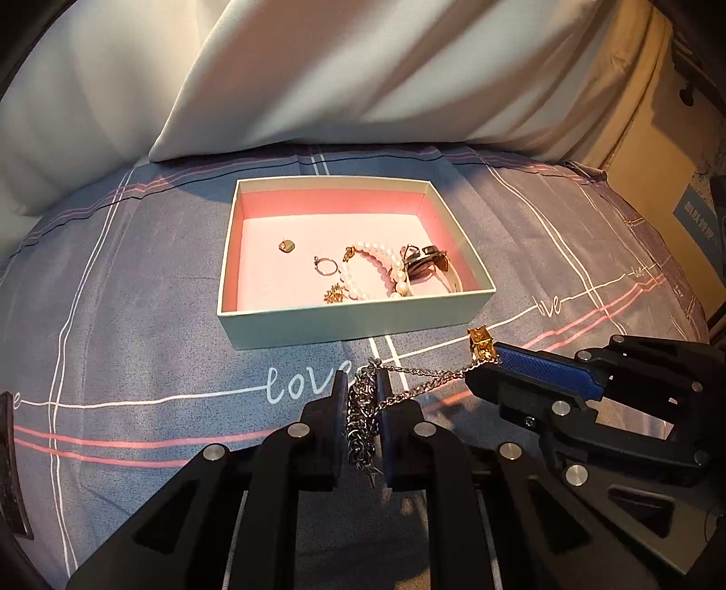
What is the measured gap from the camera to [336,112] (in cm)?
25.8

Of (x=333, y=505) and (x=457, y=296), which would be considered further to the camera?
(x=457, y=296)

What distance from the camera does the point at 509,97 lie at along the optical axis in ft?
1.011

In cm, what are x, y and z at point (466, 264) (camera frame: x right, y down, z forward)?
(9.1, -3.6, 23.0)

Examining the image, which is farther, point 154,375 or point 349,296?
point 349,296

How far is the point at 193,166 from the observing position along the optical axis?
1.002 feet

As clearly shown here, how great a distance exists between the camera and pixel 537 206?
1.216 feet

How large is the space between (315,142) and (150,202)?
24.3 centimetres

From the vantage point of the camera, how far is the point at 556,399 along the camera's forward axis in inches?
3.05

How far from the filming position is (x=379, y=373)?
4.66 inches

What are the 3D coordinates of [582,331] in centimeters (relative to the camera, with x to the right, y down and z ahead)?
(24.9, 2.9, 24.2)

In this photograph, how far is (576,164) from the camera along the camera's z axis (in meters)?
0.563

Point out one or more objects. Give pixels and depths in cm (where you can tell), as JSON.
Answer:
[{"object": "gold pendant", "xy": [480, 342], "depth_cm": 11.8}, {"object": "ring", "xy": [326, 267]}, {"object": "beige wall", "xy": [671, 150]}, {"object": "silver chain necklace", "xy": [363, 408]}, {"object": "blue-grey sheet", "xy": [135, 295], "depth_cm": 19.2}, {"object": "pearl bracelet", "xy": [372, 272]}]

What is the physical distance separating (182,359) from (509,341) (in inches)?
10.44

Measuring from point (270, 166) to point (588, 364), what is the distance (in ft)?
1.243

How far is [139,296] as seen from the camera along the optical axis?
0.192m

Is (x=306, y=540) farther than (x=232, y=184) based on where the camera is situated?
No

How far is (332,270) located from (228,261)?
0.096 meters
